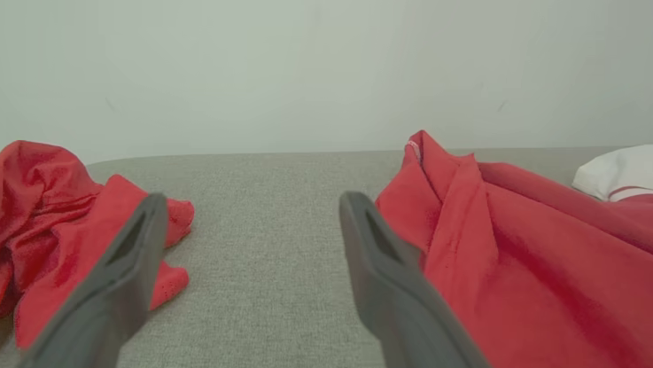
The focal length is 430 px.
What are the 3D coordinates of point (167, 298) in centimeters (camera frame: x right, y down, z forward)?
(-10.1, 7.4, 26.1)

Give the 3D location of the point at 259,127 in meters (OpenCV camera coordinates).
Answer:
(-0.104, -0.087, 0.658)

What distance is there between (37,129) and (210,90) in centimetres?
29.1

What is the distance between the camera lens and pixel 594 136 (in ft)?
2.32

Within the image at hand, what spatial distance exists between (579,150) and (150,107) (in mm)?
561

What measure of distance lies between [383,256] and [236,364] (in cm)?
17.6

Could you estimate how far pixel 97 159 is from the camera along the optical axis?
25.57 inches

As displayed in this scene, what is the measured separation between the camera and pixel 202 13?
0.58 meters

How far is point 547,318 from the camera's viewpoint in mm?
264

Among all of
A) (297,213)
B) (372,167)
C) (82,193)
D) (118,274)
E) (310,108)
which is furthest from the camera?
(310,108)

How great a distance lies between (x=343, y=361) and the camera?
0.24m

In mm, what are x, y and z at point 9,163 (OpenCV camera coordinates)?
(-200, -14, 241)

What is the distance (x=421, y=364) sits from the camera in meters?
0.07

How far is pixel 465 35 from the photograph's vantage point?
629 mm

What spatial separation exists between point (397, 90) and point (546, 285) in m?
0.42

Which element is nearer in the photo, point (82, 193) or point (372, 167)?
point (82, 193)

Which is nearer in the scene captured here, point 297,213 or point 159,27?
point 297,213

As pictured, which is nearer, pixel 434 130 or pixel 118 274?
pixel 118 274

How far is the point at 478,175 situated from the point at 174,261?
23.8cm

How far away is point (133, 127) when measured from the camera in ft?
2.08

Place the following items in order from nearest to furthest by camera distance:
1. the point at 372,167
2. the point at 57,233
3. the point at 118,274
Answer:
the point at 118,274 → the point at 57,233 → the point at 372,167

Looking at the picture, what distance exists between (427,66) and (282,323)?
1.604 ft

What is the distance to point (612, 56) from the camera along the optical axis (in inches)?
25.86
